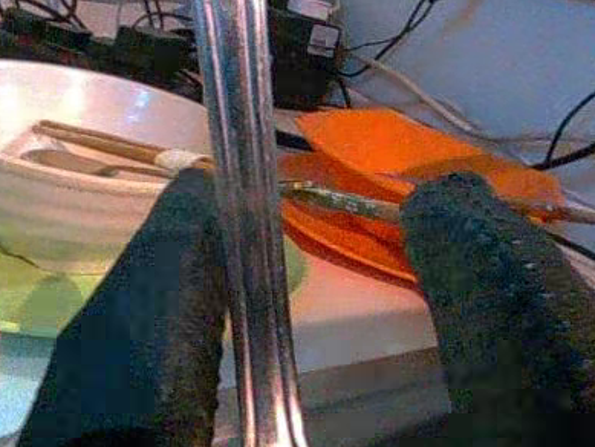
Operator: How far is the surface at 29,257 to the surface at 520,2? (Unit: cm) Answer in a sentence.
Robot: Measured in 3D, the distance from the surface at 29,257 to the surface at 520,2 is 47.7 centimeters.
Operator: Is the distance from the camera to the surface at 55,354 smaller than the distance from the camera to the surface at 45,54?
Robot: Yes
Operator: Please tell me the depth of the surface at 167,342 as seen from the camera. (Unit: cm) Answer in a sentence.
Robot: The surface at 167,342 appears at a camera distance of 6.5 centimeters.
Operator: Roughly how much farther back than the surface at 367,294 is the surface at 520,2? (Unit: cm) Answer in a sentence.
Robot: Along the viewing axis, the surface at 520,2 lies beyond the surface at 367,294 by 19.6 centimeters.
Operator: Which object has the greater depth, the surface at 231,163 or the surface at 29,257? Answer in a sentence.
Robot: Comparing how far the surface at 231,163 and the surface at 29,257 are from the camera, the farther is the surface at 29,257.
